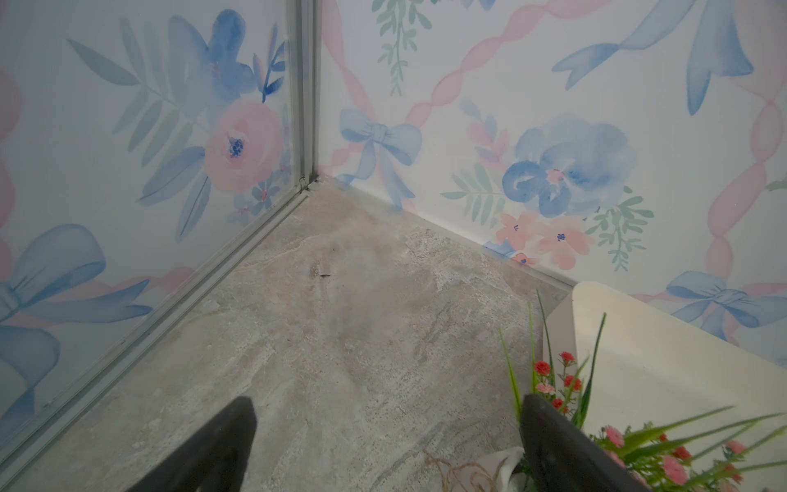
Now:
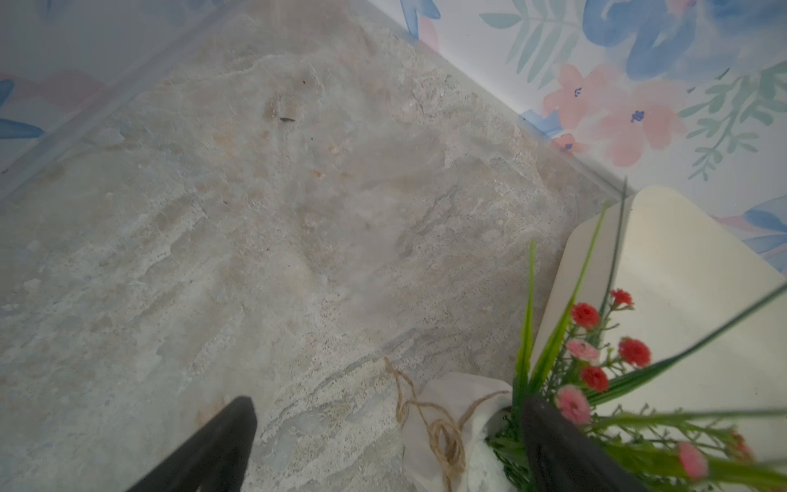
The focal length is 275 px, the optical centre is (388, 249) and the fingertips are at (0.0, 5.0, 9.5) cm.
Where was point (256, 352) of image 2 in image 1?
[320, 460]
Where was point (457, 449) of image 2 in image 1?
out of view
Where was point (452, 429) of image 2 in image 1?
[488, 481]
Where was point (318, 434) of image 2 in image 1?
out of view
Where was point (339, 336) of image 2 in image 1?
[383, 437]
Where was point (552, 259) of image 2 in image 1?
[536, 348]
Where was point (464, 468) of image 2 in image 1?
out of view
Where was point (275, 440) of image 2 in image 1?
out of view
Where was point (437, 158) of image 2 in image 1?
[431, 284]
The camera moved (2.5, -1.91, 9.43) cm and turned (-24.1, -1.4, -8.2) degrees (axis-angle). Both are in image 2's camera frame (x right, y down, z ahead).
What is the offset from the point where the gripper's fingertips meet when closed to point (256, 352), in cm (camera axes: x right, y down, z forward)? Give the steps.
Match in image 1: (320, 460)
Lens distortion: small
Without the rotation = (320, 460) rotated by (24.1, 1.4, 8.2) degrees = (322, 306)
Disparity in x = 322 − 256 = 66 px
Pixels from centre = 322 − 388 = -66 px
Depth = (focal length × move right − pixels from centre × move ahead) / disparity = (275 × 2.5 − (-66) × 9.43) / 66 = (687.5 − (-622.38)) / 66 = 1309.88 / 66 = 19.8 cm
Right of the camera ≈ -9.5 cm
Down from the camera ≈ 6.9 cm
From the fingertips = (right, down, depth) − fingertips = (-9.5, 6.9, 19.8) − (0.0, 5.0, 9.5) = (-9.5, 1.9, 10.3) cm
Between the fingers? no
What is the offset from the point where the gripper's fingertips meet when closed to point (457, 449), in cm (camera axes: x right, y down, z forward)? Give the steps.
Match in image 1: out of view, so can't triangulate
Depth ≈ 14.1 cm
Right of the camera ≈ 3.5 cm
Down from the camera ≈ 9.6 cm
From the fingertips = (right, down, depth) − fingertips = (3.5, 9.6, 14.1) − (0.0, 5.0, 9.5) = (3.5, 4.6, 4.6) cm
Between the fingers? no
